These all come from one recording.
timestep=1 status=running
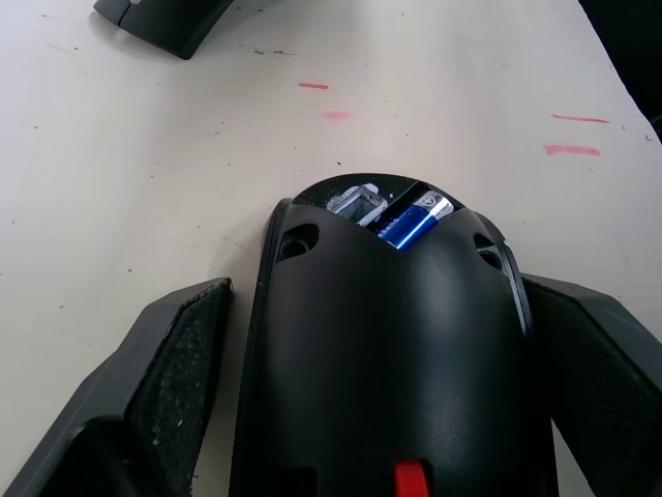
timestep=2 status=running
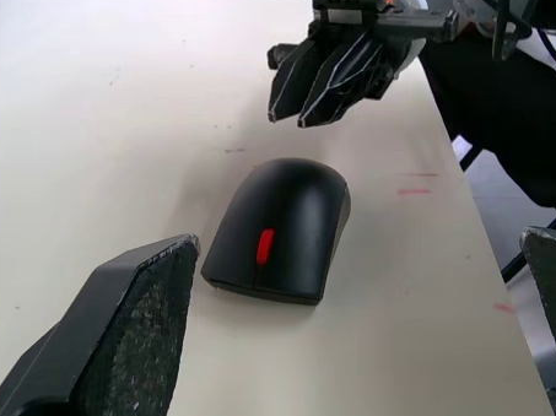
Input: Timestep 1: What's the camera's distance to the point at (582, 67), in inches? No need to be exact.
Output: 7
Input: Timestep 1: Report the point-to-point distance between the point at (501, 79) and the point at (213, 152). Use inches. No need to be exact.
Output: 5
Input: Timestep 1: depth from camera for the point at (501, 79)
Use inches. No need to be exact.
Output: 7
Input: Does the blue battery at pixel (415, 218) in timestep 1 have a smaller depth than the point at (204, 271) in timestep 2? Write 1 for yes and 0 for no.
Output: 1
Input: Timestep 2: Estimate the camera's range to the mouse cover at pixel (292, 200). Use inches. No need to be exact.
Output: 9
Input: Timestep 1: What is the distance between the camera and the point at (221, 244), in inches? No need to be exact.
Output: 4
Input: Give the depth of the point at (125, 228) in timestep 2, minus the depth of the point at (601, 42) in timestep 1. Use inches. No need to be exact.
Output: 4
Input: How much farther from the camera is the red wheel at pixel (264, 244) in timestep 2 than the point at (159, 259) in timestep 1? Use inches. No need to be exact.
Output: 5
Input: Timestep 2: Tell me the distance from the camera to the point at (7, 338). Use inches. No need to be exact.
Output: 9
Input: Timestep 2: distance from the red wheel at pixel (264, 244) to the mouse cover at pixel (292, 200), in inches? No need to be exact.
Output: 1
